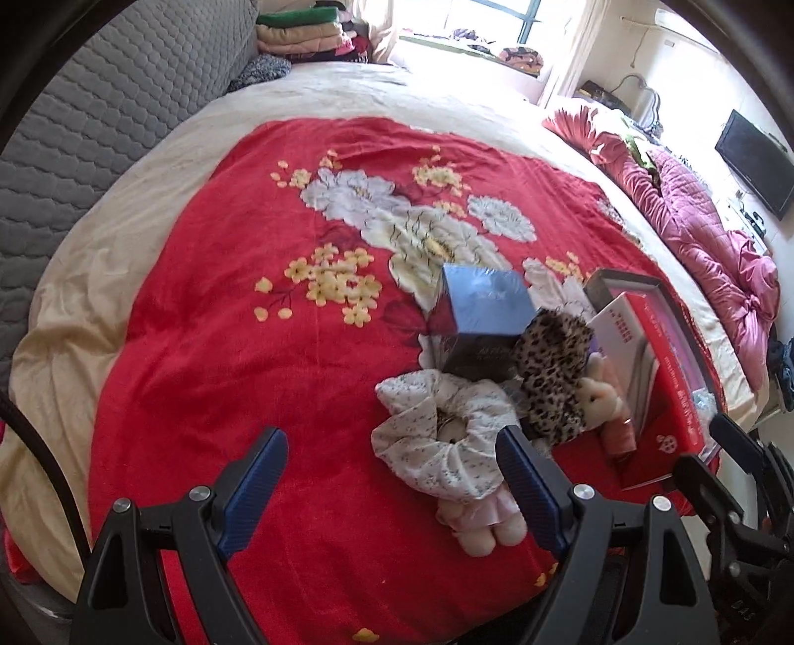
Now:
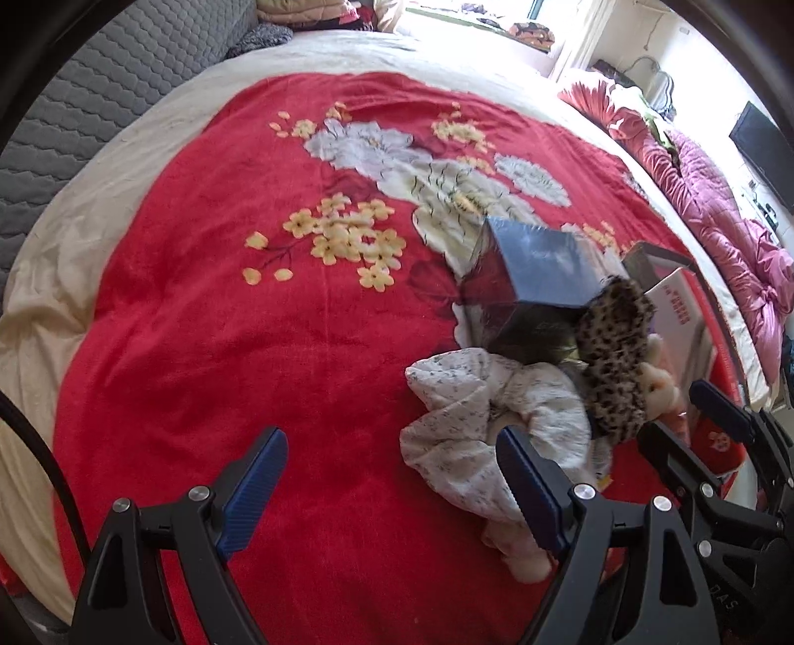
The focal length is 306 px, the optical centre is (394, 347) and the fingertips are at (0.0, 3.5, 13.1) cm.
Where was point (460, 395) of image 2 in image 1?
[412, 403]
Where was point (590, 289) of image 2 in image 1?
[526, 319]
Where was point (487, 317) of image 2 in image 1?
[442, 345]
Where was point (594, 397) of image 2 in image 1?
[529, 406]
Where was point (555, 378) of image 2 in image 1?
[491, 391]
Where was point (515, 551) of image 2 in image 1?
[462, 527]
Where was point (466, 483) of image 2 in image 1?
[419, 468]
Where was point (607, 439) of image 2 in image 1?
[545, 440]
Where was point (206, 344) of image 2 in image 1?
[226, 366]
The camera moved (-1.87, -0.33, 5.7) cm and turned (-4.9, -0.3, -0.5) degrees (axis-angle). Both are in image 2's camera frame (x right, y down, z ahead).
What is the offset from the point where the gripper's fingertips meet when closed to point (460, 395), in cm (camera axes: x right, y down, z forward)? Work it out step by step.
In image 1: (412, 403)
Lens distortion: small
Corrected for the turn = (412, 403) rotated by (4.9, 0.3, 0.5) degrees = (413, 376)
Shift in x = 413 − 460 = -47 px
Pixels from centre = 413 − 394 = 19 px
Depth = (focal length × move right − pixels from centre × move ahead) / shift = (306 × (-1.87) − 19 × 5.7) / (-47) = (-572.22 − 108.3) / (-47) = -680.52 / (-47) = 14.5 cm
Right of the camera = (x − centre x) × depth / focal length = (460 − 394) × 14.5 / 306 = 3.1 cm
Down from the camera = (y − centre y) × depth / focal length = (395 − 347) × 14.5 / 306 = 2.3 cm
From the fingertips = (right, down, depth) − fingertips = (3.1, 2.3, 14.5) − (0.0, 3.5, 13.1) = (3.1, -1.2, 1.4) cm
Between the fingers? no
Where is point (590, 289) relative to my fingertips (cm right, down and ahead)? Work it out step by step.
In image 1: (526, 319)
Lens distortion: too large to triangulate
Depth by eye ≈ 15.8 cm
Right of the camera ≈ 12.2 cm
Down from the camera ≈ -3.6 cm
From the fingertips = (right, down, depth) − fingertips = (12.2, -3.6, 15.8) − (0.0, 3.5, 13.1) = (12.2, -7.1, 2.7) cm
Between the fingers? no
